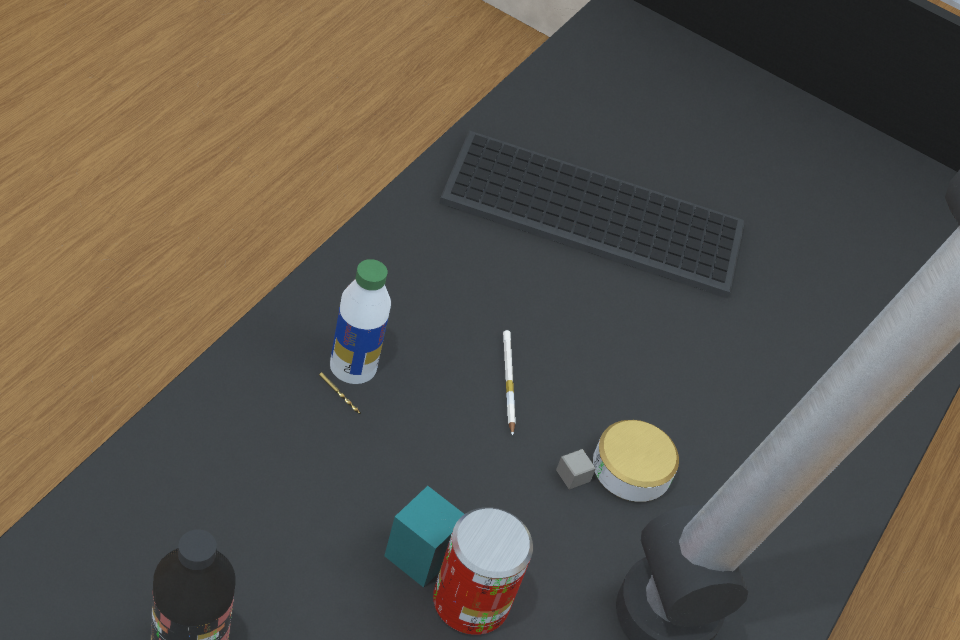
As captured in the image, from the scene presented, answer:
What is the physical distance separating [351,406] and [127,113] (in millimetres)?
1725

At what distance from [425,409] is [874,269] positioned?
24.77 inches

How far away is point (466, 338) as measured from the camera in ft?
5.250

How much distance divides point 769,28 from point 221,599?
1176mm

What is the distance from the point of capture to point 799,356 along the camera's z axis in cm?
167.9

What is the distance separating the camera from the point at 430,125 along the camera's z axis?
3.196 m

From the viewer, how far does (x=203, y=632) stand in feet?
3.972

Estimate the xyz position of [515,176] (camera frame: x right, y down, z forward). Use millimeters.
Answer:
(43, -173, 1762)

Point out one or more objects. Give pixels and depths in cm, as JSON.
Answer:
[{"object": "pencil", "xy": [509, 380], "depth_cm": 156.3}, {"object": "bottle", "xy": [361, 324], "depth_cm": 145.8}]

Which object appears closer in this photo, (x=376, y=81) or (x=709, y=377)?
(x=709, y=377)

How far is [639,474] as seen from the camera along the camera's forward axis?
58.19 inches

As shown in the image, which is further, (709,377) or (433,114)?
(433,114)

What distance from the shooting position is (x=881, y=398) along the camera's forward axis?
1140mm

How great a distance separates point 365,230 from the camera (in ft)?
5.508

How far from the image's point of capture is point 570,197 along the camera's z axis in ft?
5.769

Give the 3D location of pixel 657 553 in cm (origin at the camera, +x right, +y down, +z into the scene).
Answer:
(16.2, 21.4, 133.6)

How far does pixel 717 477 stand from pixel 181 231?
62.67 inches

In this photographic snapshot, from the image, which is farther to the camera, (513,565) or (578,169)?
(578,169)
